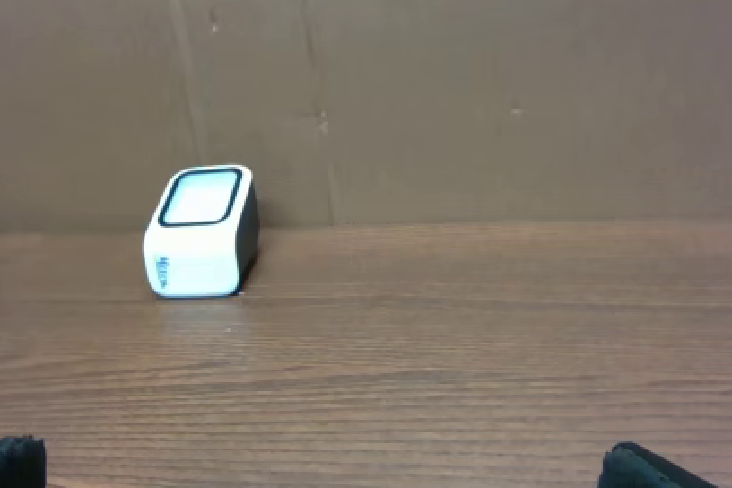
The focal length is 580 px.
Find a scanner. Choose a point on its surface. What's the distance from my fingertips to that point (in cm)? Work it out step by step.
Where the fingertips would meet: pixel (322, 469), depth ~ 9.5 cm
Scanner: pixel (200, 230), depth ~ 52.5 cm
Ahead = object depth - fingertip depth = 52.5 - 9.5 = 43.0 cm
Right of the fingertips ~ -11.1 cm
Down from the fingertips ~ -5.8 cm
Total distance = sqrt(ahead**2 + right**2 + down**2) = sqrt(43.0**2 + (-11.1)**2 + (-5.8)**2) = 44.8 cm
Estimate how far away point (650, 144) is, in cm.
54.5
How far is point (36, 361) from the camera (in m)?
0.478
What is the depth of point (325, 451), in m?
0.348
